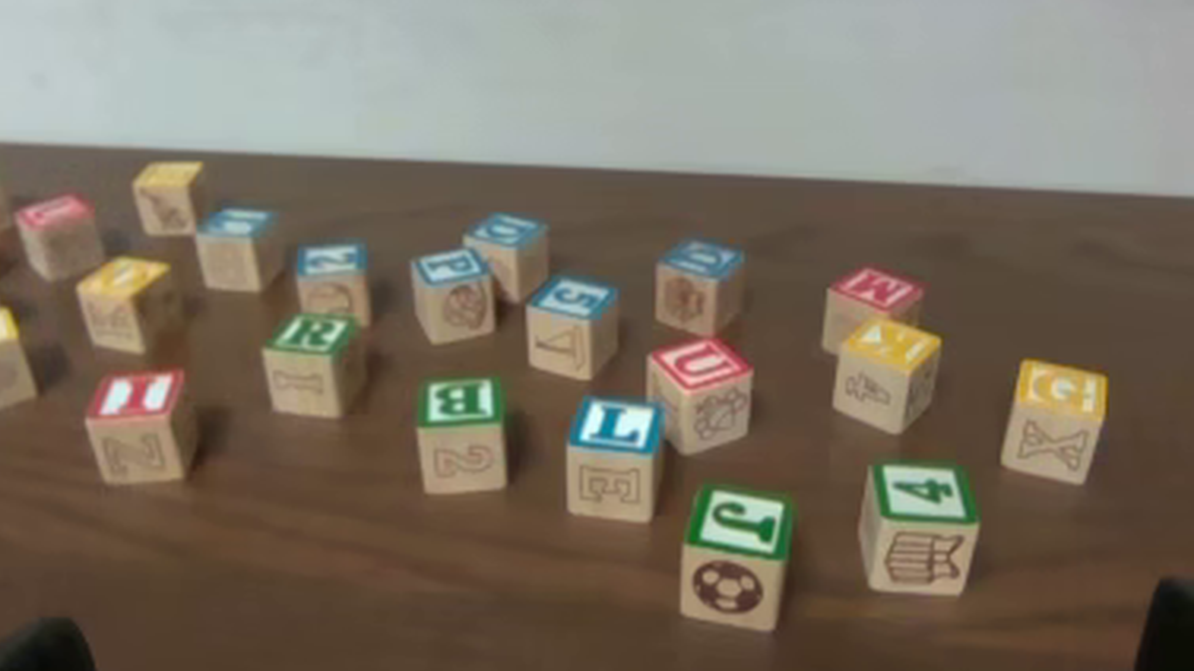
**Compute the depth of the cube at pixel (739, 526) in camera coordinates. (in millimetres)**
313 millimetres

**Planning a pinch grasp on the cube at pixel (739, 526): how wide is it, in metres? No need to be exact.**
0.03 metres

